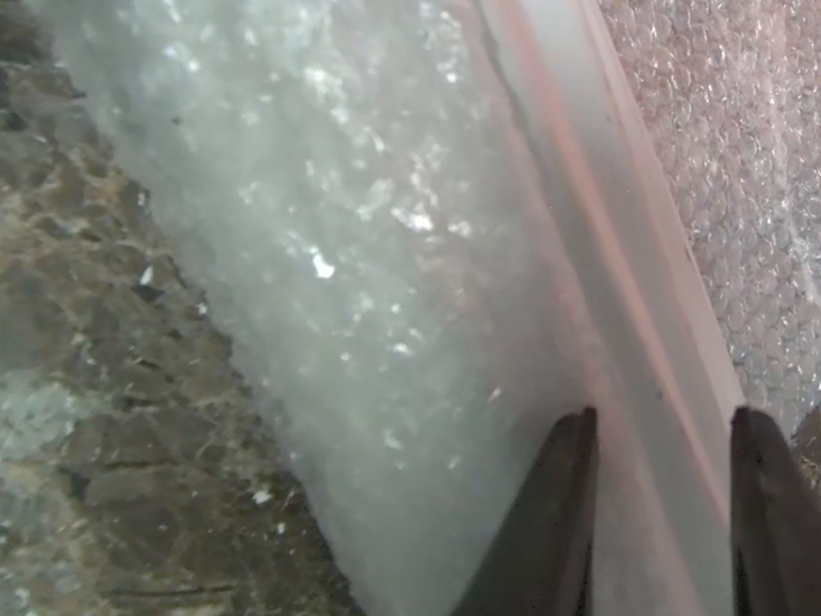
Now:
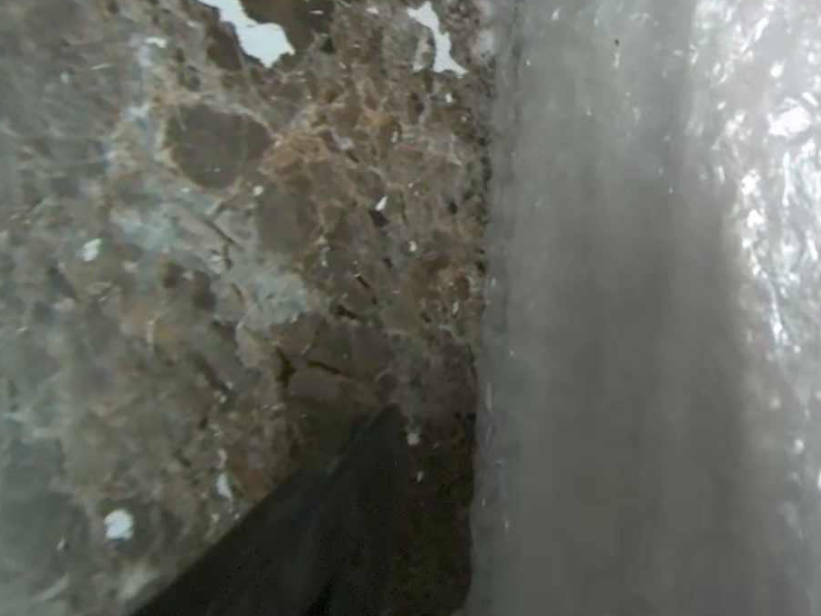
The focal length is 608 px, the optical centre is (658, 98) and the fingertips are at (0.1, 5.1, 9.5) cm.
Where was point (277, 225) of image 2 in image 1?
[11, 340]
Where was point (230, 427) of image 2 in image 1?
[21, 564]
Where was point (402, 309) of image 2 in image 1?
[208, 376]
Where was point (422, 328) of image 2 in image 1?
[239, 387]
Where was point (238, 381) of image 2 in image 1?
[16, 516]
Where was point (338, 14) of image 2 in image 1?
[15, 80]
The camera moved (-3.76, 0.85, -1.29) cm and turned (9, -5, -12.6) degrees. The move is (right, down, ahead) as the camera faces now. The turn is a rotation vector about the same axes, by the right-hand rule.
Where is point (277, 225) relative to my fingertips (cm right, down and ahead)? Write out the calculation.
Match in image 1: (11, 340)
Lens distortion: small
Corrected for the turn = (11, 340) rotated by (-9, 5, 12.6) degrees = (39, 288)
Shift in x = 39 − 277 = -238 px
Pixels from centre = 39 − 658 = -619 px
Depth = (focal length × move right − pixels from centre × move ahead) / shift = (608 × (-3.76) − (-619) × (-1.29)) / (-238) = (-2286.08 − 798.51) / (-238) = -3084.59 / (-238) = 13.0 cm
Right of the camera ≈ -8.2 cm
Down from the camera ≈ 2.5 cm
Offset = (right, down, depth) − fingertips = (-8.2, 2.5, 13.0) − (0.1, 5.1, 9.5) = (-8.3, -2.6, 3.5) cm
Would closing now pinch that exact spot? no
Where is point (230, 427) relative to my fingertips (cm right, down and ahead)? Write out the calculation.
Match in image 1: (21, 564)
Lens distortion: small
Corrected for the turn = (21, 564) rotated by (-9, 5, 12.6) degrees = (-37, 521)
Shift in x = -37 − 230 = -267 px
Pixels from centre = -37 − 658 = -695 px
Depth = (focal length × move right − pixels from centre × move ahead) / shift = (608 × (-3.76) − (-695) × (-1.29)) / (-267) = (-2286.08 − 896.55) / (-267) = -3182.63 / (-267) = 11.9 cm
Right of the camera ≈ -8.4 cm
Down from the camera ≈ 6.0 cm
Offset = (right, down, depth) − fingertips = (-8.4, 6.0, 11.9) − (0.1, 5.1, 9.5) = (-8.5, 0.9, 2.4) cm
Would closing now pinch that exact spot? no
